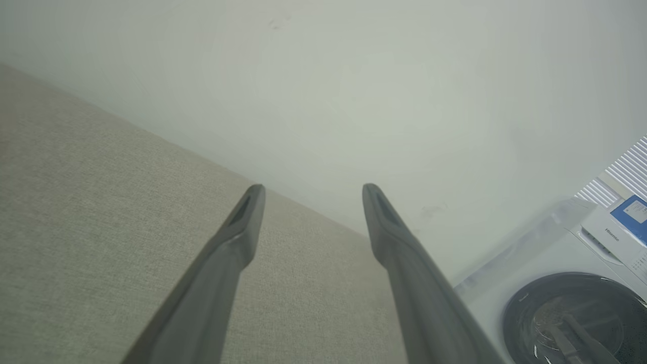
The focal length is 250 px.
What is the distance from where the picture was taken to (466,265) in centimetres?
106.2

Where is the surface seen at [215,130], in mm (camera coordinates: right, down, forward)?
(-239, -100, 559)

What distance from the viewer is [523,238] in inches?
41.12

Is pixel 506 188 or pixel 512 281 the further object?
pixel 512 281

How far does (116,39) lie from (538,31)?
0.96 m

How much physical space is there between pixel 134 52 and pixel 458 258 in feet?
4.05

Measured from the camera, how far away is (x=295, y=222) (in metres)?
0.44

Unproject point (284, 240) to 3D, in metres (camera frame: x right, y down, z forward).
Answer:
(-0.056, 0.101, 0.376)

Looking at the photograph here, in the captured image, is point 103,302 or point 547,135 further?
point 547,135

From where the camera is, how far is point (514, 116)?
0.72 meters

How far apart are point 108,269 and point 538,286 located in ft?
4.79

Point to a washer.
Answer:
[570, 313]

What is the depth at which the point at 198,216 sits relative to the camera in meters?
0.31

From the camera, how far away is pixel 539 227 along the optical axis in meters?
0.99

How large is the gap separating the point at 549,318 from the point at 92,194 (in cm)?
145.0

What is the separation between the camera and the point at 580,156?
79.9 cm

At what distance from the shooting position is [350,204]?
0.75m

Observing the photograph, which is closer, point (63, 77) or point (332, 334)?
point (332, 334)
